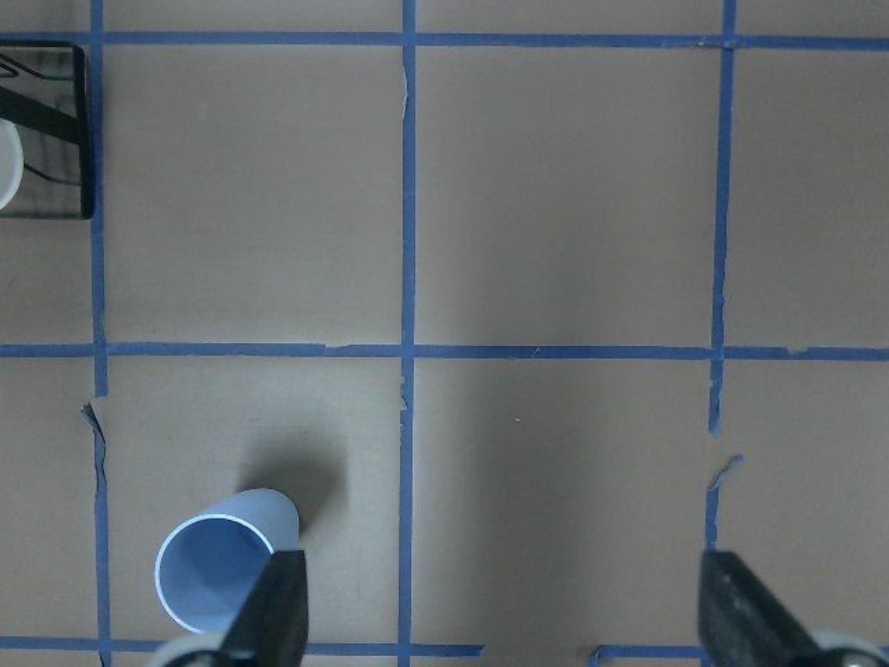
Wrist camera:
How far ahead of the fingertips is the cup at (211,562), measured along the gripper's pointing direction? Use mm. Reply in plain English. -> The cup at (211,562): 290 millimeters.
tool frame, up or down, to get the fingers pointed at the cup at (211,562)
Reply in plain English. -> Move the gripper down.
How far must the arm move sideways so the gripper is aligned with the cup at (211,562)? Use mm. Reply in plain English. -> 183 millimeters to the left, approximately.
